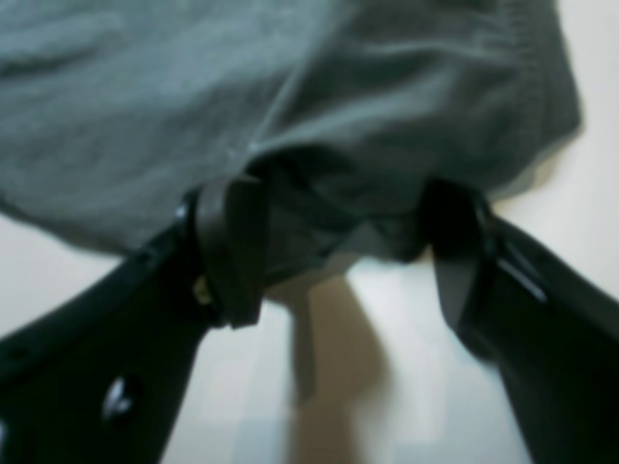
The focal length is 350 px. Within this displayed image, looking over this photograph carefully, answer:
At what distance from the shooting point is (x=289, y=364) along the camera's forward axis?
0.414 feet

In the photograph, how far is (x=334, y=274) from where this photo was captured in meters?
0.122

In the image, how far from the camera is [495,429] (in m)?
0.092

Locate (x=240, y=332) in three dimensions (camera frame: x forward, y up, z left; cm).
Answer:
(13.9, -3.8, 2.6)

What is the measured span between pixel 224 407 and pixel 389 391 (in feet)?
0.200

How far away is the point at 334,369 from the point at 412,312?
33 millimetres

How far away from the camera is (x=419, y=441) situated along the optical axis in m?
0.099

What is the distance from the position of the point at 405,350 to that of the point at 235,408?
0.065 metres

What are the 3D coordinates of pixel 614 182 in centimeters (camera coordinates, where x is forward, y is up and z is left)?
(9.9, 1.5, -9.4)

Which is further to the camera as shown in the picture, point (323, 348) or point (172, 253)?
point (323, 348)

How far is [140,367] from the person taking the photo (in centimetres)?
7.2

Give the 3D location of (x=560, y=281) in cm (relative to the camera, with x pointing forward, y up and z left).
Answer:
(6.2, -0.9, -4.8)

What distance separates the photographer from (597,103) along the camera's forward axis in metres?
0.109

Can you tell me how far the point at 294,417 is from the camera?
118 millimetres

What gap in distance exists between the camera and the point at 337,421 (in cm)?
11.2

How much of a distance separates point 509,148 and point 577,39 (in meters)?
0.064

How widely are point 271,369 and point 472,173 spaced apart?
9.5cm

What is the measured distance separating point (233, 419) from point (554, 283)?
0.113 m

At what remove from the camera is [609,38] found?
0.117 meters

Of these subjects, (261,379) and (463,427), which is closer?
(463,427)
